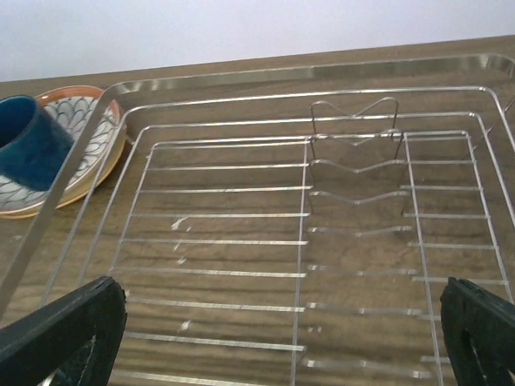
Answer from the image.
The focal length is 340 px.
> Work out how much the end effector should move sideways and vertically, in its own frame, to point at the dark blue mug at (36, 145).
27.2 cm left, then 5.5 cm down
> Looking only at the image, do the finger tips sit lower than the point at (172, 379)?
no
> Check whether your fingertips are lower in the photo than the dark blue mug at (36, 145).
yes
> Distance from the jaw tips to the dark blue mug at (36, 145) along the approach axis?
27.7 cm
